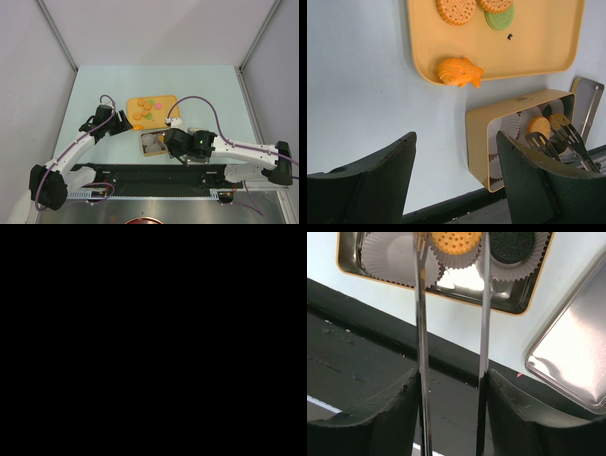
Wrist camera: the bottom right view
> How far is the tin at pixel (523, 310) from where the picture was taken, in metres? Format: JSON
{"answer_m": 0.215}
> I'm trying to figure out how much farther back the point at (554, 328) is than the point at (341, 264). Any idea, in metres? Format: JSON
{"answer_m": 0.039}
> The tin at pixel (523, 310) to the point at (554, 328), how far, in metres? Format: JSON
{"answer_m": 0.070}
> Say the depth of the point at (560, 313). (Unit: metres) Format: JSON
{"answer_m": 0.254}
